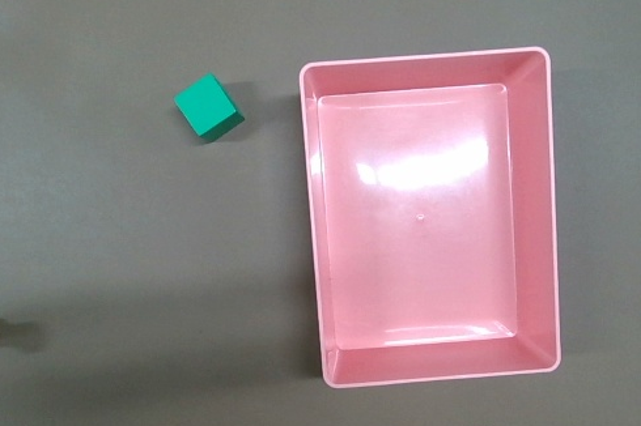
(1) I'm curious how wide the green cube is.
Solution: 5.0 centimetres
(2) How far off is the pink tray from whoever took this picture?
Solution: 58.0 centimetres
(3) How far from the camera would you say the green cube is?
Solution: 53.0 centimetres
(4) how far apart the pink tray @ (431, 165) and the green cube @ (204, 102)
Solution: 25.7 centimetres
